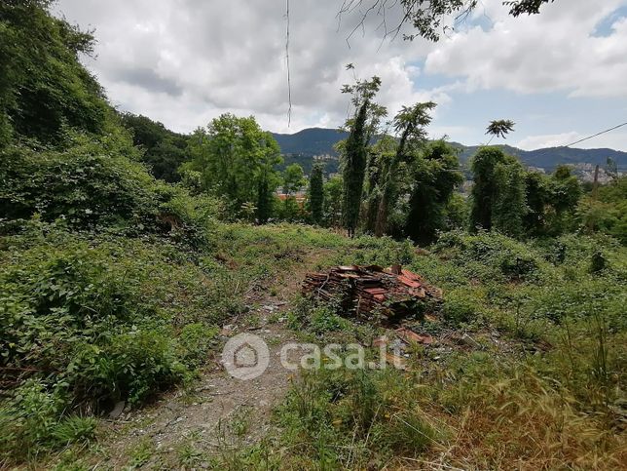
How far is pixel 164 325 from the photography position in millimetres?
3912

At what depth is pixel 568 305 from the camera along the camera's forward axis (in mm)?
4867

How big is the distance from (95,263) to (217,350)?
6.15ft

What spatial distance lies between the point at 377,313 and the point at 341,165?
610 inches

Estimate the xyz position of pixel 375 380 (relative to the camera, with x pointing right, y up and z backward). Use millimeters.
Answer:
(519, -1217, -2693)

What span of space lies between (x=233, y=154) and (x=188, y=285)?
85.7ft

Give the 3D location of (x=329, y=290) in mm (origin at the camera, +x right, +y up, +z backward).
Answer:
(280, -951, -5598)

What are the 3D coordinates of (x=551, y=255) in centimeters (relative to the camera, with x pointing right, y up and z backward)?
(816, -67, -1101)

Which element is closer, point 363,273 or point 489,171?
point 363,273

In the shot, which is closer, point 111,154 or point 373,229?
point 111,154

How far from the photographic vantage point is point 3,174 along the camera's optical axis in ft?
21.1

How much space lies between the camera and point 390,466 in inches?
79.7

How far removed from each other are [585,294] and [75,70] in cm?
1715

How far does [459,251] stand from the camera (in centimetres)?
1105

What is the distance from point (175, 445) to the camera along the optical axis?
2.36 meters

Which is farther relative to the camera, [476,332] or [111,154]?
[111,154]

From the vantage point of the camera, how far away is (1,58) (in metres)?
6.27

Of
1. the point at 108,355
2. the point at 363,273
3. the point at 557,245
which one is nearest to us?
the point at 108,355

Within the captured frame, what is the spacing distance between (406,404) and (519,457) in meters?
0.73

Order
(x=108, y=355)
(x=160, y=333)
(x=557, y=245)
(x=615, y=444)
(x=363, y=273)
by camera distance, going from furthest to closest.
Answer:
(x=557, y=245) > (x=363, y=273) > (x=160, y=333) > (x=108, y=355) > (x=615, y=444)

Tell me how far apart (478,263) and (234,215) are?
14.3 meters

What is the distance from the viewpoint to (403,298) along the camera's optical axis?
16.3 ft

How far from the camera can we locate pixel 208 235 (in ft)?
28.3
